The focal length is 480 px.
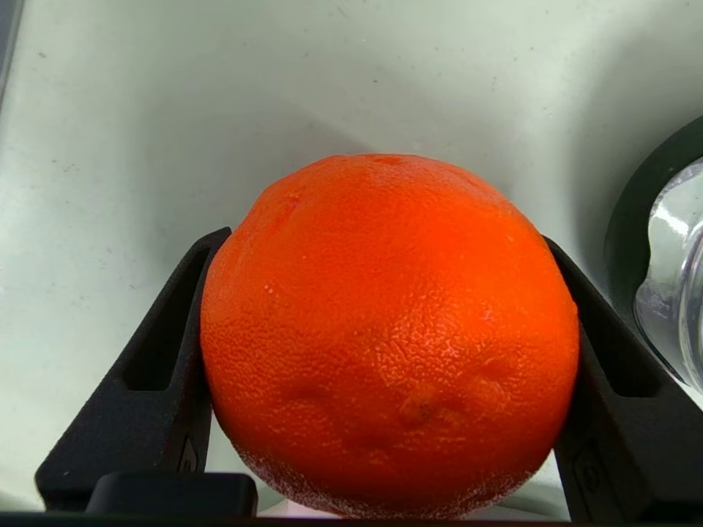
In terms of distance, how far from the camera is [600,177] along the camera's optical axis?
13.4 cm

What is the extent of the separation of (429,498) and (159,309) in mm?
58

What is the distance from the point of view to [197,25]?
0.12 m

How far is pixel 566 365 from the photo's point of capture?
0.08 metres

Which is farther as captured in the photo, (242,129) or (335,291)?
(242,129)

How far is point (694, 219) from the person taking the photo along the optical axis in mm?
97

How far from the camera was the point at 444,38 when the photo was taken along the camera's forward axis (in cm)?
12.4

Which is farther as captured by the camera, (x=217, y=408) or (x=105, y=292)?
(x=105, y=292)

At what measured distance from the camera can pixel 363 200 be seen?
0.243 ft

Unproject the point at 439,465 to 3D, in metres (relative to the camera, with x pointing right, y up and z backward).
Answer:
(0.012, -0.029, -0.068)

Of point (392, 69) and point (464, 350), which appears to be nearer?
point (464, 350)

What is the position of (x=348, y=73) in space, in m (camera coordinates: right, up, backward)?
(-0.001, 0.050, -0.126)

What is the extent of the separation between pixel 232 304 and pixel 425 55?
0.09 metres

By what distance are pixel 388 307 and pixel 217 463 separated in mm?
108

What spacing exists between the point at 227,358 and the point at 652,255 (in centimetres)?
9.3

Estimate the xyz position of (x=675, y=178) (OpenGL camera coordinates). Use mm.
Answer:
(70, 18, -105)

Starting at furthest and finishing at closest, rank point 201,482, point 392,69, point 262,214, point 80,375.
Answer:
point 80,375 → point 392,69 → point 262,214 → point 201,482

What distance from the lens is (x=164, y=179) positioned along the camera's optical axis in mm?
132

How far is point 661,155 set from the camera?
0.12 metres

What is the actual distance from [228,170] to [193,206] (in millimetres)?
15

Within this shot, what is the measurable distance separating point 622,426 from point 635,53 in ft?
0.33

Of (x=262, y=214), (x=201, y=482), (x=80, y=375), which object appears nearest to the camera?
(x=201, y=482)

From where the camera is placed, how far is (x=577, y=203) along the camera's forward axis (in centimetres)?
13.6
